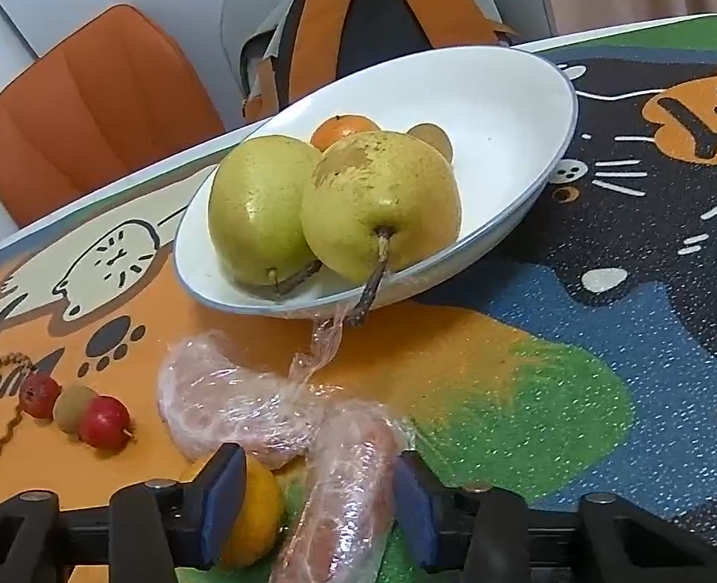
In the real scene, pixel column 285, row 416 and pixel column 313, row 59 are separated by 55.8 cm, point to point.
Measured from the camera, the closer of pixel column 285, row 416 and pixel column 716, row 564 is pixel column 716, row 564.
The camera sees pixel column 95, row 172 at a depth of 106.3 cm.
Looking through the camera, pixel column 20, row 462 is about 27.8 cm away.
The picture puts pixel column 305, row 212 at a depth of 21.2 cm.
